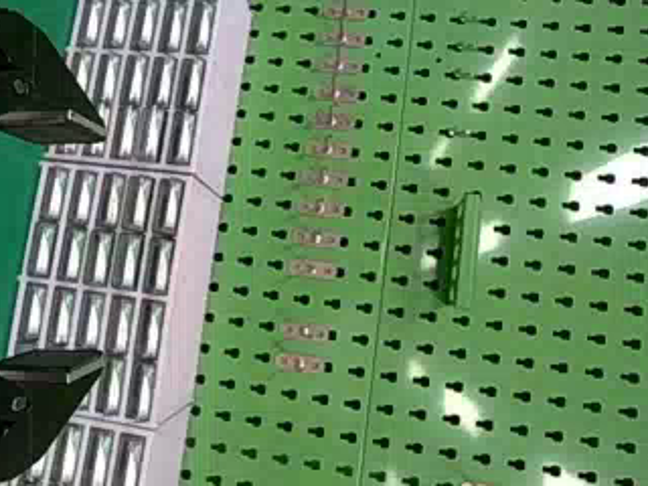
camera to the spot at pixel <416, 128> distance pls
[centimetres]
approximately 73.5 centimetres
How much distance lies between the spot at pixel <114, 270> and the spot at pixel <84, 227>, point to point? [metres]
approximately 0.074 metres
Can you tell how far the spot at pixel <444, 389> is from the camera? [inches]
approximately 26.4 inches
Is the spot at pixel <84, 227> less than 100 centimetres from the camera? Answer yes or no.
yes
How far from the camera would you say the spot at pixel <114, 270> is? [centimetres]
approximately 55.0 centimetres
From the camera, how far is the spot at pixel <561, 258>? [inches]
approximately 27.2 inches
